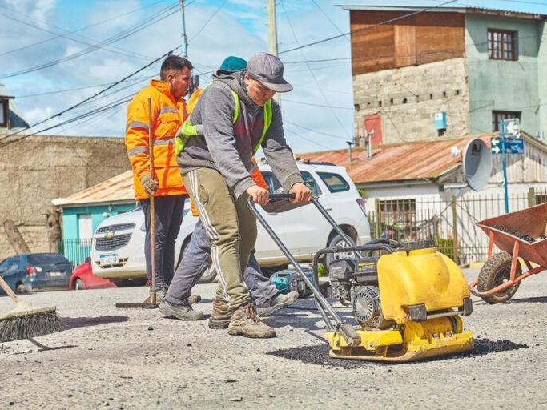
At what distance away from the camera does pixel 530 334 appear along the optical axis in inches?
227

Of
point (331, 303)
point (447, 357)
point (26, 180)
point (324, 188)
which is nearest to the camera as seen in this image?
point (447, 357)

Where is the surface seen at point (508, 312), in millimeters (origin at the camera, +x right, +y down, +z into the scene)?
(1905, 874, 7030)

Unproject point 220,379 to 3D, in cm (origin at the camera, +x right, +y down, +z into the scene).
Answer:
(-27, 90, 449)

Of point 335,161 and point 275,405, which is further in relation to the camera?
point 335,161

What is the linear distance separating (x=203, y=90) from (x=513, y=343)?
2.67 m

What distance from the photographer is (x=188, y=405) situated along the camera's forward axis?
3918 millimetres

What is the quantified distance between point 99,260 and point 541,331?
951 centimetres

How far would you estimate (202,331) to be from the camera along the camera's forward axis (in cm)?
627

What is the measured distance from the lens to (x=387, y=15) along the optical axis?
4070cm

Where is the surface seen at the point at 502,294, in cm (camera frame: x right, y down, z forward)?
(207, 81, 782)

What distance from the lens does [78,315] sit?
7.96 m

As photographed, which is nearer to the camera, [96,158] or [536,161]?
[536,161]

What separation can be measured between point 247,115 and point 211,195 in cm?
62

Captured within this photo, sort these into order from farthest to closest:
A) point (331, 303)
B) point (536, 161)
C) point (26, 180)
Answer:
1. point (26, 180)
2. point (536, 161)
3. point (331, 303)

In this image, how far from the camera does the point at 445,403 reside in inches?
150

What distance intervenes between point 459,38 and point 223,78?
3454 cm

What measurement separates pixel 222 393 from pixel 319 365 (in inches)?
33.3

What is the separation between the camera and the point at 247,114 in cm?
611

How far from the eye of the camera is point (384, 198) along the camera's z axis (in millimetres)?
28469

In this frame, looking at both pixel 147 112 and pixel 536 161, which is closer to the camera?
pixel 147 112

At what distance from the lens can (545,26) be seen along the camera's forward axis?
4055 centimetres

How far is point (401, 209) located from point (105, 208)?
14.5m
